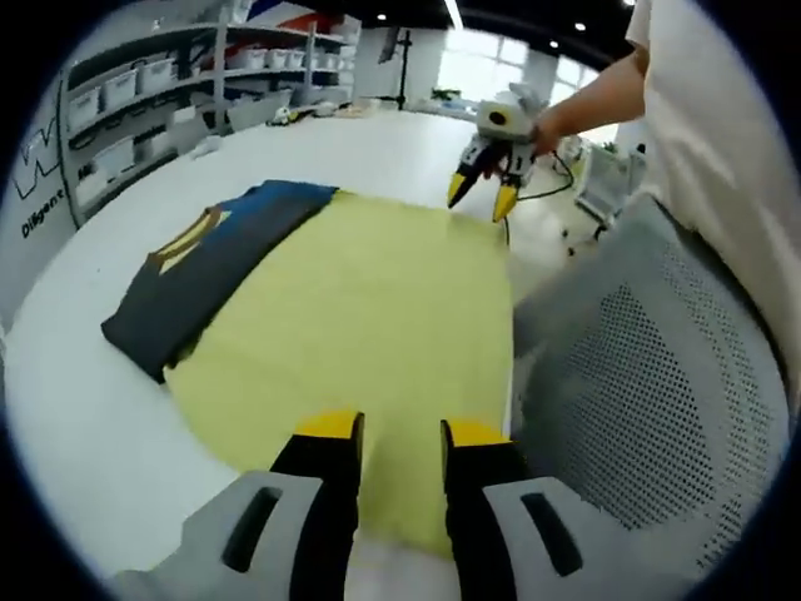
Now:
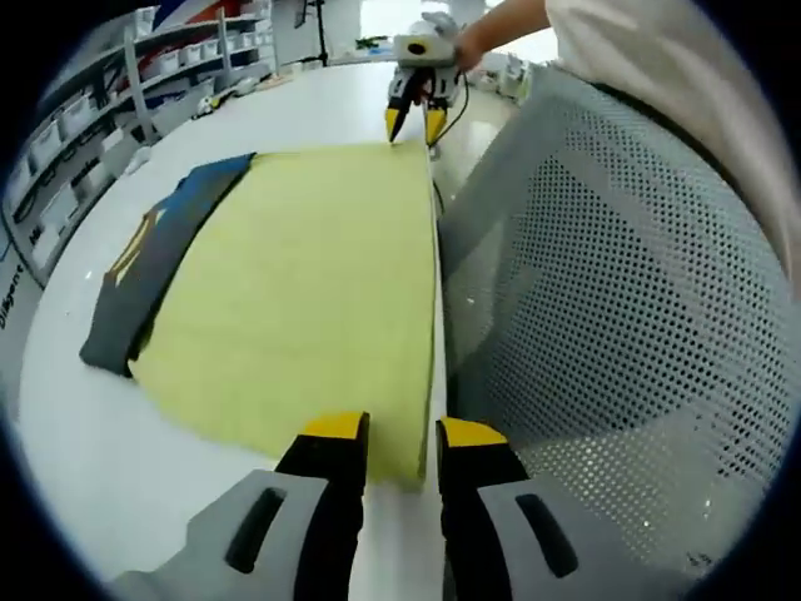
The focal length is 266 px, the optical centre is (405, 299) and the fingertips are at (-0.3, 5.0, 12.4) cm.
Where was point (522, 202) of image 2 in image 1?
[592, 316]
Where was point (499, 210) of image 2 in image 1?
[570, 319]
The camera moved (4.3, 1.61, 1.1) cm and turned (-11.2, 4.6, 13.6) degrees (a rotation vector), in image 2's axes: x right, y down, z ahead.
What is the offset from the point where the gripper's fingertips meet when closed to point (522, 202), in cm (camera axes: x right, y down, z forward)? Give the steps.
In image 1: (592, 316)
Lens distortion: too large to triangulate
Depth by eye ≈ 14.7 cm
Right of the camera ≈ 7.3 cm
Down from the camera ≈ -6.1 cm
From the fingertips = (right, down, depth) - fingertips = (7.3, -6.1, 14.7) - (-0.3, 5.0, 12.4) = (7.6, -11.1, 2.3) cm
Between the fingers? no
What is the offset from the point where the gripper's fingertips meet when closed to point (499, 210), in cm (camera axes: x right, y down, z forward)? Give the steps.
In image 1: (570, 319)
Lens distortion: too large to triangulate
Depth by eye ≈ 16.6 cm
Right of the camera ≈ 6.4 cm
Down from the camera ≈ -6.0 cm
From the fingertips = (right, down, depth) - fingertips = (6.4, -6.0, 16.6) - (-0.3, 5.0, 12.4) = (6.7, -11.0, 4.2) cm
Between the fingers? no
